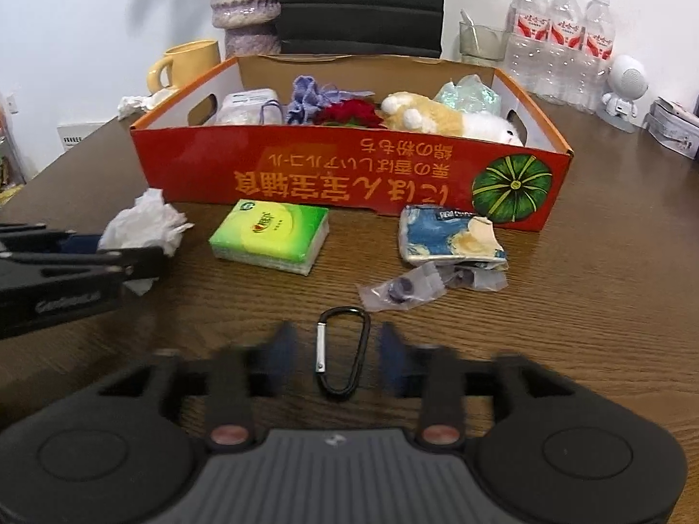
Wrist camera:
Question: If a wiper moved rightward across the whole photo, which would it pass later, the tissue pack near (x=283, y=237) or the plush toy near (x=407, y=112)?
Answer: the plush toy

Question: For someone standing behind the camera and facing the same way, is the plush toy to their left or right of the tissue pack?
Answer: right

